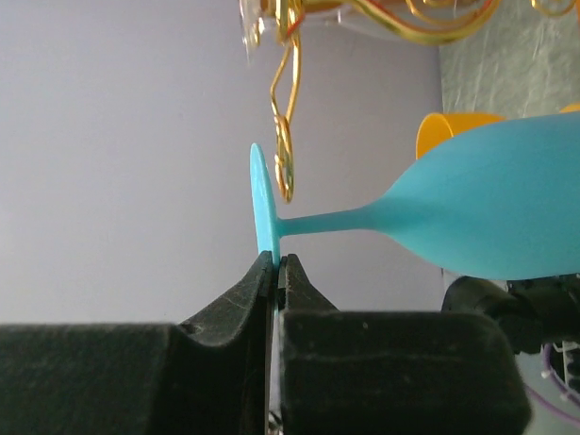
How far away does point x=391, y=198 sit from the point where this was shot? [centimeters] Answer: 17.0cm.
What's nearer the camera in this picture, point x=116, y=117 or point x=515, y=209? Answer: Point x=515, y=209.
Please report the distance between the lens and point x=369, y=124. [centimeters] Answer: 66.4cm.
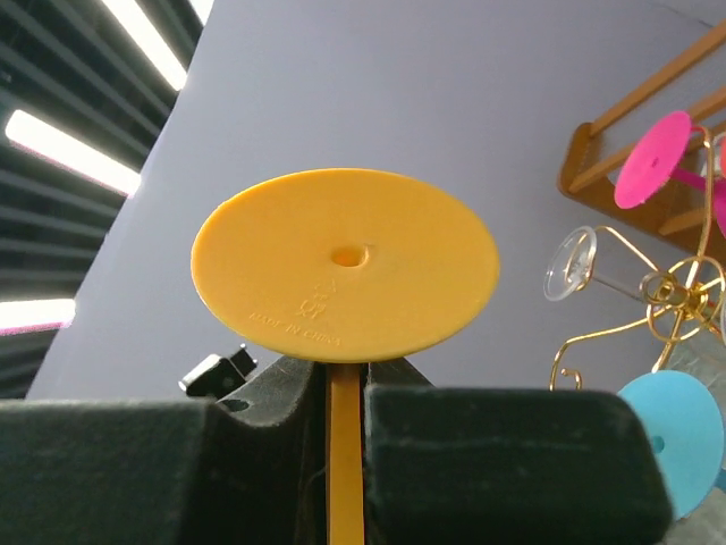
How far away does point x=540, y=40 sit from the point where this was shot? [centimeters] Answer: 68.9cm.
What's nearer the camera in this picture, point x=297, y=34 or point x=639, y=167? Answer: Point x=639, y=167.
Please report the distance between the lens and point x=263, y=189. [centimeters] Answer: 12.6cm.
